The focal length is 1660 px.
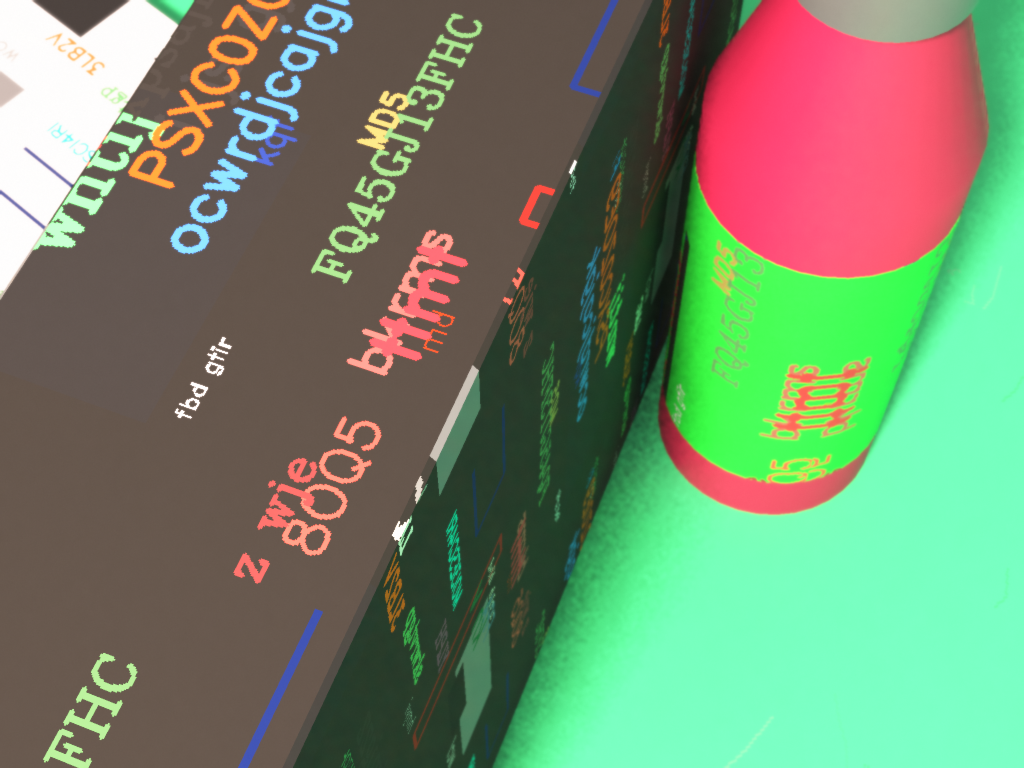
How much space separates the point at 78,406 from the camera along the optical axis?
193 mm

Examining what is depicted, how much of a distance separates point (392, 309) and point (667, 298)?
0.16 m

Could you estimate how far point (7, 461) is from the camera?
189 mm

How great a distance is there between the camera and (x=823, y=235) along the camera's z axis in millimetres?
267

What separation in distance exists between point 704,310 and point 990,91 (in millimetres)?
149

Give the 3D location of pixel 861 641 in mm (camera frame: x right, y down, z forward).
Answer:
(71, 53, 339)

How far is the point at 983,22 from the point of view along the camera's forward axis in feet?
1.39

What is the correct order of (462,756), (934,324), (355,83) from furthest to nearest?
(934,324), (462,756), (355,83)

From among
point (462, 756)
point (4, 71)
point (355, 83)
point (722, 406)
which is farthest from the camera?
point (4, 71)

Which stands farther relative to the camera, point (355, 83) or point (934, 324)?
point (934, 324)

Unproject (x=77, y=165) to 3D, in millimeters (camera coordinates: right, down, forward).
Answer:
(-102, -51, 388)

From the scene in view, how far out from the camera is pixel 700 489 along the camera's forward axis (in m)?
0.35

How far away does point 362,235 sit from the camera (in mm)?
205

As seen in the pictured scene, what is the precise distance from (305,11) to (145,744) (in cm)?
10.3

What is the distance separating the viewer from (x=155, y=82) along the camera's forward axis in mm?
218

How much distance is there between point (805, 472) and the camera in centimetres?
33.7

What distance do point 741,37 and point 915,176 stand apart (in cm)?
3.6

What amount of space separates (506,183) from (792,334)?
0.10m

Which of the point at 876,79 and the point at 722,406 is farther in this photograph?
the point at 722,406

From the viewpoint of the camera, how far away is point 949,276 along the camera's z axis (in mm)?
384

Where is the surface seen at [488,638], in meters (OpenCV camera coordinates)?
(-0.004, 0.041, 0.268)

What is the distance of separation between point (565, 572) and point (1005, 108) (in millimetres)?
171
